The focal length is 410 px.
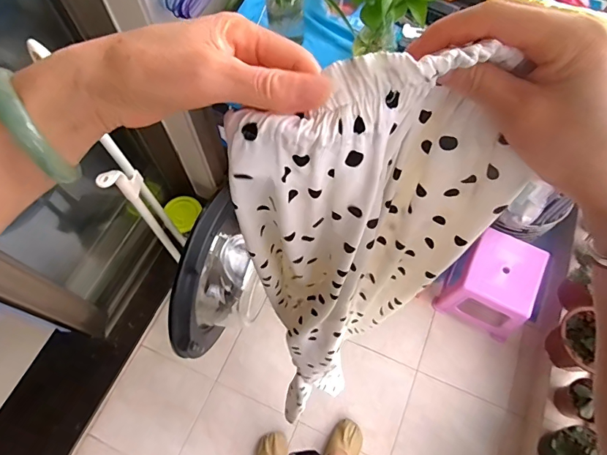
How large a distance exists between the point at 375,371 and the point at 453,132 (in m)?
1.207

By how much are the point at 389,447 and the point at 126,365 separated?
88.4cm

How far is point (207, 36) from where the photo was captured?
210 mm

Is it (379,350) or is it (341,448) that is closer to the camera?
(341,448)

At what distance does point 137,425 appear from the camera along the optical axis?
1.295 m

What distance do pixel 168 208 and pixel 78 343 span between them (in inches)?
20.87

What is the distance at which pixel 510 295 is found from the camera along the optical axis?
1254mm

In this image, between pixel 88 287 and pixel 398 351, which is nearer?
pixel 88 287

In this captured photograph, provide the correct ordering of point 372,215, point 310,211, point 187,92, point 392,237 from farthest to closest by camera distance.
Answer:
point 392,237 > point 372,215 > point 310,211 > point 187,92

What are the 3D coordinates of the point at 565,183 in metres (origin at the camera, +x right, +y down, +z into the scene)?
(0.134, -0.023, 0.210)

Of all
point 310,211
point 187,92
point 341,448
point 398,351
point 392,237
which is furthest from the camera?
point 398,351

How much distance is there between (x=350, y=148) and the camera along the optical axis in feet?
0.768

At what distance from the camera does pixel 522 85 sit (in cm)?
20.5

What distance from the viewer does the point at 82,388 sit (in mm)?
1316

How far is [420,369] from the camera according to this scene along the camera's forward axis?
1.343 metres

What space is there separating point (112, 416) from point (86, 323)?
1.016 feet

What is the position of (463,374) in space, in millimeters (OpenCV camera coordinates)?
(517, 477, 1331)

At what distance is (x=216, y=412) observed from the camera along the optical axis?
4.298ft

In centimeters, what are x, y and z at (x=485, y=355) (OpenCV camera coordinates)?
(60.7, 42.5, 136.9)

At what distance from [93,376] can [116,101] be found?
1383 mm

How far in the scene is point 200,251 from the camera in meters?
0.848

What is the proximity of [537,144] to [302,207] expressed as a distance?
150 mm

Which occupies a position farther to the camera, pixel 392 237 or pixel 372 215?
pixel 392 237
